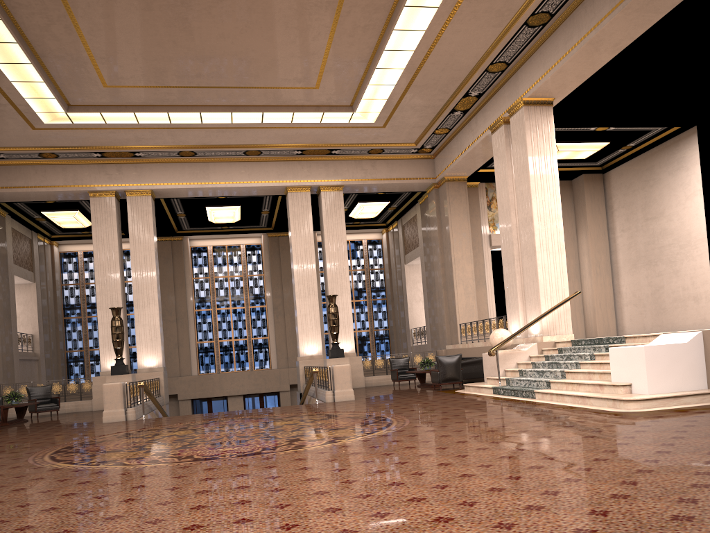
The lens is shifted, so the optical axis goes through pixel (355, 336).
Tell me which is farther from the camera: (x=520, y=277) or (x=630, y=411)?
(x=520, y=277)

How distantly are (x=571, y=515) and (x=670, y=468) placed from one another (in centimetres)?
147

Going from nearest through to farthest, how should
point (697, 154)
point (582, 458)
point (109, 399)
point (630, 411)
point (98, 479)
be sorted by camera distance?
1. point (582, 458)
2. point (98, 479)
3. point (630, 411)
4. point (109, 399)
5. point (697, 154)

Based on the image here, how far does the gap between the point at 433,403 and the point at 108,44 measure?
9.40 metres

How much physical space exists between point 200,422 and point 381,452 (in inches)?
234

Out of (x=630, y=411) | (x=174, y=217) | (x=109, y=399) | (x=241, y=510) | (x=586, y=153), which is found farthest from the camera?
(x=174, y=217)

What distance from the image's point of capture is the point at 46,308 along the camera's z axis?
2283 cm

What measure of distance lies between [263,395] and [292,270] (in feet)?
25.8

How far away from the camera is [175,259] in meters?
24.7

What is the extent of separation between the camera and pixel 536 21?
470 inches

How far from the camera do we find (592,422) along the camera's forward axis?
7061 millimetres

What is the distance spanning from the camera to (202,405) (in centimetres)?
2481

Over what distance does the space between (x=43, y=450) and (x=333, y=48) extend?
9574mm

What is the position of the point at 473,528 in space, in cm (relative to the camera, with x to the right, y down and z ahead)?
(64, 104, 332)

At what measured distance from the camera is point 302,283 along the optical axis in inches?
743

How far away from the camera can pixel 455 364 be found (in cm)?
1449

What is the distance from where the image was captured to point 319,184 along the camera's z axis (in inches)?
746

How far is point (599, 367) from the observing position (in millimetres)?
10173

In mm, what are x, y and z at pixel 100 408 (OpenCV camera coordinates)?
(-7236, 2035, 17347)

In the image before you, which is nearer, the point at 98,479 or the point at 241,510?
the point at 241,510

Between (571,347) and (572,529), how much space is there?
9.47m

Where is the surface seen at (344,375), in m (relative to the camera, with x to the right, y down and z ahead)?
(-0.24, 0.86, 13.63)

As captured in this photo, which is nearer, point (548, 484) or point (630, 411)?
point (548, 484)
